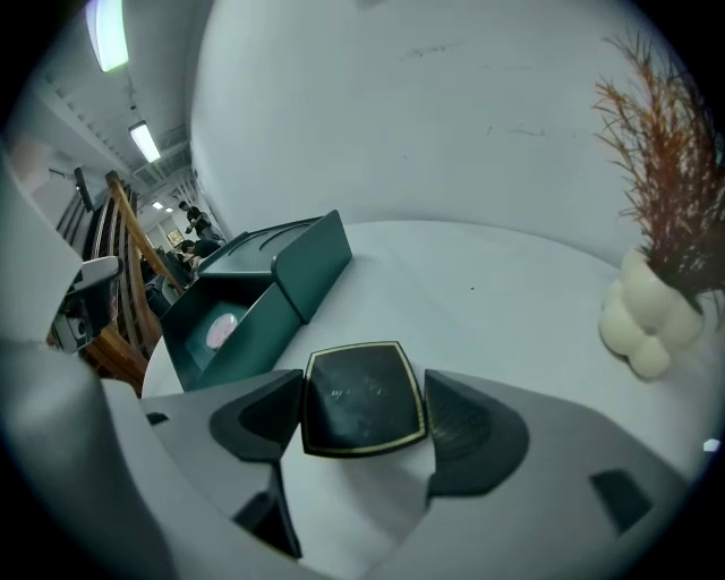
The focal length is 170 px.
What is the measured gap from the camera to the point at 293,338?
18.1cm

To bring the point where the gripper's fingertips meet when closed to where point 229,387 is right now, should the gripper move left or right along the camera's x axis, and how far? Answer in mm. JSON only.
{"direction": "left", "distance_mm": 45}

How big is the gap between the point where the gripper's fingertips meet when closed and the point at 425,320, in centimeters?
9.1

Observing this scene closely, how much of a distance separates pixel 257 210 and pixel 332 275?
97.5cm

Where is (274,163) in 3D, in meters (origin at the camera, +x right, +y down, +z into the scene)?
(-0.339, -0.491, 0.556)

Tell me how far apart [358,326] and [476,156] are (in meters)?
0.321

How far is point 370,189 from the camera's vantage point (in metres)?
0.388

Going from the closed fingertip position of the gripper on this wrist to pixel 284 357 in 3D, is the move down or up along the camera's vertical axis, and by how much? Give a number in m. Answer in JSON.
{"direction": "down", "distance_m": 0.021}

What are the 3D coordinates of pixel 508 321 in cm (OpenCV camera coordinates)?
(14.0, 3.3, 13.1)

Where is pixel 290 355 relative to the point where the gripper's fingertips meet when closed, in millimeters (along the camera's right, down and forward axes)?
(-65, 18, 58)

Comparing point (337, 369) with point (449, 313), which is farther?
point (449, 313)

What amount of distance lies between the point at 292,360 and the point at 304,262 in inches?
4.14

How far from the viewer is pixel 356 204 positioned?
0.449 metres

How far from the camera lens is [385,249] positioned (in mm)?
278

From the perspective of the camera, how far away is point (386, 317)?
174 mm

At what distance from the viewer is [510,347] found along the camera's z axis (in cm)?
11.3

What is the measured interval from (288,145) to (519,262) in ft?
2.265

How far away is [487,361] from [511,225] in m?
0.266

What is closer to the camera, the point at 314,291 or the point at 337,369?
the point at 337,369

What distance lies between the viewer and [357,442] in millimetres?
63

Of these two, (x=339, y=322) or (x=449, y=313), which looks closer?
(x=449, y=313)

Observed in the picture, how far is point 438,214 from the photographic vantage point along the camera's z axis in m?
0.321

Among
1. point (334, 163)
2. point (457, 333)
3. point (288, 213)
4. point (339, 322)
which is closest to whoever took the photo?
point (457, 333)

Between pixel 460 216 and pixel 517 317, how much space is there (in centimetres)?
23.7

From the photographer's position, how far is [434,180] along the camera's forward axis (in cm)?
28.3

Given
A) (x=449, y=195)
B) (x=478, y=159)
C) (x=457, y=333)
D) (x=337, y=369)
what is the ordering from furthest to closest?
(x=449, y=195) > (x=478, y=159) > (x=457, y=333) > (x=337, y=369)

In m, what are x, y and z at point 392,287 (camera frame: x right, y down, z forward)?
(0.040, 0.001, 0.206)
